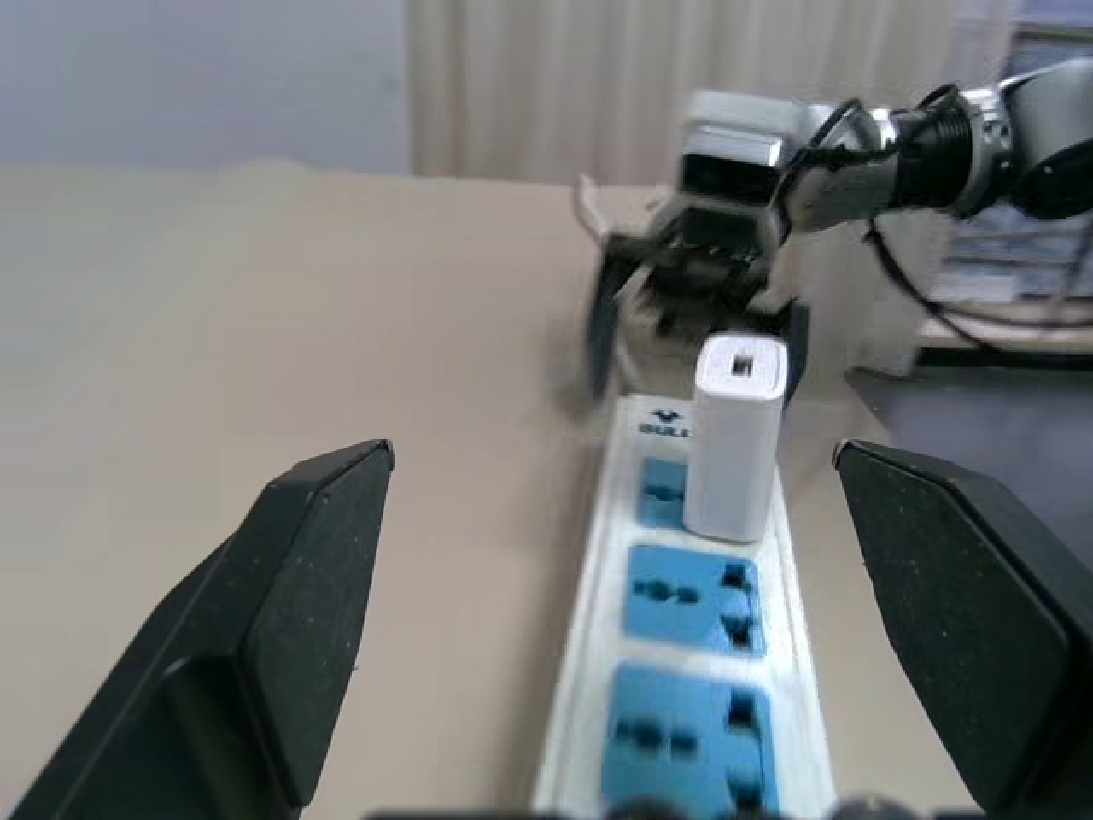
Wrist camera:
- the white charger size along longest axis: 7 cm
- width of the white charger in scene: 2 cm
